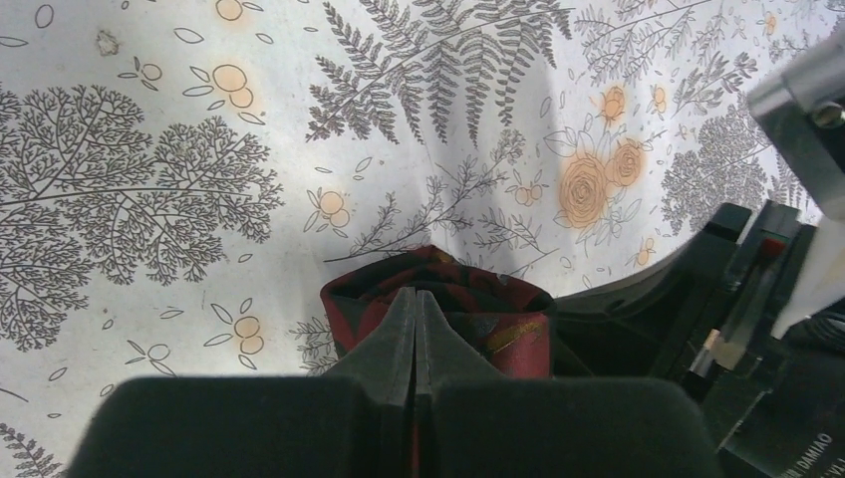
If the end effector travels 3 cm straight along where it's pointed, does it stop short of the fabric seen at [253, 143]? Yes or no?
Yes.

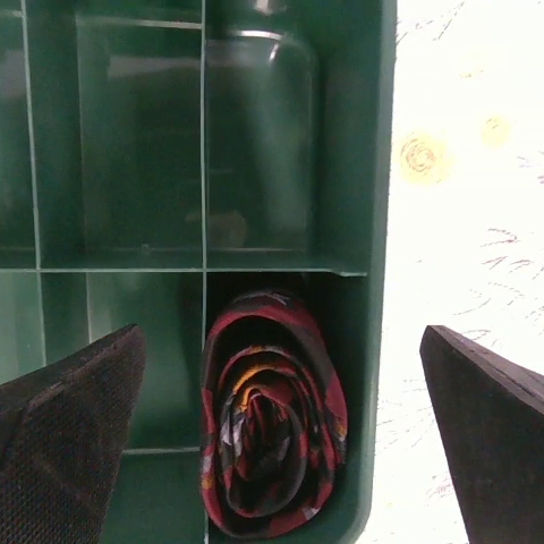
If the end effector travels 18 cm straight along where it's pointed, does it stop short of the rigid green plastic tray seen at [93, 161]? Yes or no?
No.

